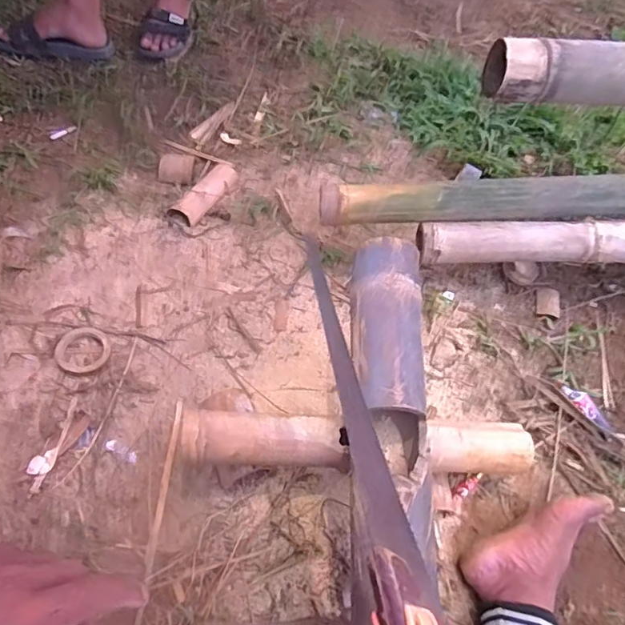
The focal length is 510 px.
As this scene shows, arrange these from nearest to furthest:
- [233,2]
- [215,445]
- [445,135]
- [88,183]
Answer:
1. [215,445]
2. [88,183]
3. [445,135]
4. [233,2]

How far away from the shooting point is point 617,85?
2.583 ft

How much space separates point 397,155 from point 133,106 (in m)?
0.639

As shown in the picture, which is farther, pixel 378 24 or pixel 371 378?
pixel 378 24

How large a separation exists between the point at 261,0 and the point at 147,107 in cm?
65.6

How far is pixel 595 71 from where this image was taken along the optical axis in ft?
2.548

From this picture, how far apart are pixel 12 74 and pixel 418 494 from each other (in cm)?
130.1

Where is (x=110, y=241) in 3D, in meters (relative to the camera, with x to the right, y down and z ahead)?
(-0.392, -0.135, 0.955)

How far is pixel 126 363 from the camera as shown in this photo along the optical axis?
0.800m

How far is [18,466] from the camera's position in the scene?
68.5 centimetres

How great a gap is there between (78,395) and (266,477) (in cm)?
31.9

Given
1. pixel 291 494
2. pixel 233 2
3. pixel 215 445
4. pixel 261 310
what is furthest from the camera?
pixel 233 2

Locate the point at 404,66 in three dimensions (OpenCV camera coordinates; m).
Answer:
(0.241, -0.663, 1.422)

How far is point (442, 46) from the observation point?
1.510 metres

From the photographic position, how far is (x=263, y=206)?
1.063 metres

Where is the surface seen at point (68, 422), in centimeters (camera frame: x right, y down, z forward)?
(-37.0, 16.7, 73.2)

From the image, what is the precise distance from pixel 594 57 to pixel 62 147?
0.995 meters

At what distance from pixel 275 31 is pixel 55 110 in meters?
0.649

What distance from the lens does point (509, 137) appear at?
4.276 feet

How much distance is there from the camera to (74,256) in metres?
0.914

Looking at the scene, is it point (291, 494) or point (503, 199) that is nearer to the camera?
point (291, 494)

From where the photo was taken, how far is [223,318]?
0.886 m

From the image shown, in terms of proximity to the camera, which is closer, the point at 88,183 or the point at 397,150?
the point at 88,183
